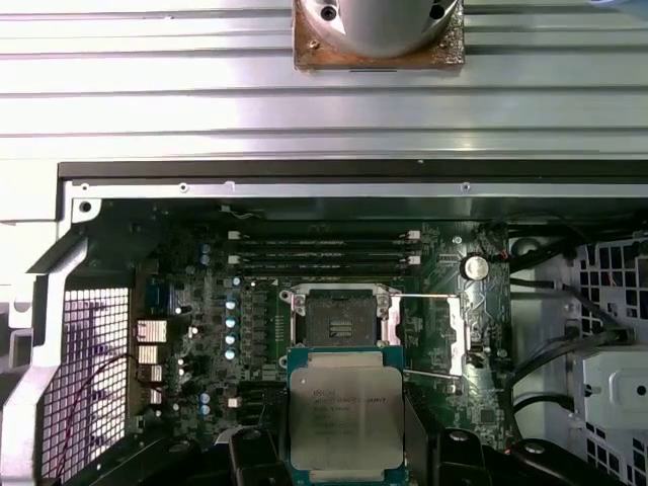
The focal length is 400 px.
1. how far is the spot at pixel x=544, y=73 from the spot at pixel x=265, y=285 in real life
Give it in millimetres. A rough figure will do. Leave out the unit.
319
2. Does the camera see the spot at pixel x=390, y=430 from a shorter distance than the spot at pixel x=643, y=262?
yes
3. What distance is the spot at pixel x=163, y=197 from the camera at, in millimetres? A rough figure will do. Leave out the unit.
199
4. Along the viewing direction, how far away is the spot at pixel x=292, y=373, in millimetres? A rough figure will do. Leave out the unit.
151
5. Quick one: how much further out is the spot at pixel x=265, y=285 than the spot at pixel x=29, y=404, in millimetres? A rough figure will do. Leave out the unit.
145
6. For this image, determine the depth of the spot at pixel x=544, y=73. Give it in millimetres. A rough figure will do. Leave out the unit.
367
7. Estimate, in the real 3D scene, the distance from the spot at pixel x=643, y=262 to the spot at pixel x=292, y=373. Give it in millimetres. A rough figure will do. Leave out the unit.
264
